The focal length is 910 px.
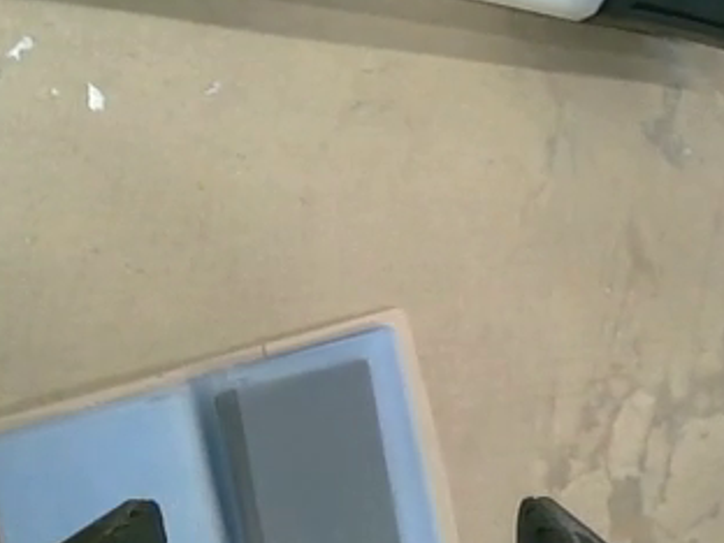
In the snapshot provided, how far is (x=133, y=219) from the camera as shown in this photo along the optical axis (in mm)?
252

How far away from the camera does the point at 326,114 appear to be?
0.977ft

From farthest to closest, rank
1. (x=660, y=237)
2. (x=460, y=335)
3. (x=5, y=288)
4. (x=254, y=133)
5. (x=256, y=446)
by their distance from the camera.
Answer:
1. (x=660, y=237)
2. (x=460, y=335)
3. (x=254, y=133)
4. (x=256, y=446)
5. (x=5, y=288)

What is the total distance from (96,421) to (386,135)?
0.460 ft

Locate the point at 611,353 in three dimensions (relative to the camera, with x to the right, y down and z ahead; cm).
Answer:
(10.5, 3.5, 37.5)

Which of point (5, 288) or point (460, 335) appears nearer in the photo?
point (5, 288)

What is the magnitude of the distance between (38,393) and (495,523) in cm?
17.1

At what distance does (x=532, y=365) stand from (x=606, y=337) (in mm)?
48

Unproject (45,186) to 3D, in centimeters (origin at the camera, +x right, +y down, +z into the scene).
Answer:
(-8.1, -2.1, 23.8)

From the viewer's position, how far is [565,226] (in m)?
0.366

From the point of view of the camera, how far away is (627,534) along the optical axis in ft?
1.211

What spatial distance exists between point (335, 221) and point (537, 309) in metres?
0.099

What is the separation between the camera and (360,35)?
0.311 metres

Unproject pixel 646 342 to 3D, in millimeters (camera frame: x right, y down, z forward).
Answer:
(125, 31, 392)

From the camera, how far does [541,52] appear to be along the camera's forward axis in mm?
369

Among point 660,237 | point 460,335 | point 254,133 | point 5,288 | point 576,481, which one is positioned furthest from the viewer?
point 660,237

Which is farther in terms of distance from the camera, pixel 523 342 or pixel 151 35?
pixel 523 342

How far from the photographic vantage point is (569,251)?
0.365m

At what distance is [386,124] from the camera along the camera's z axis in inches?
12.33

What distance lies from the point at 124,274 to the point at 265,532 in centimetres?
8.2

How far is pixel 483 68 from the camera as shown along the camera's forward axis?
0.347 m

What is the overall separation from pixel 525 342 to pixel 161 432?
6.14 inches

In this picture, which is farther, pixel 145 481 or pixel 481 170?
pixel 481 170
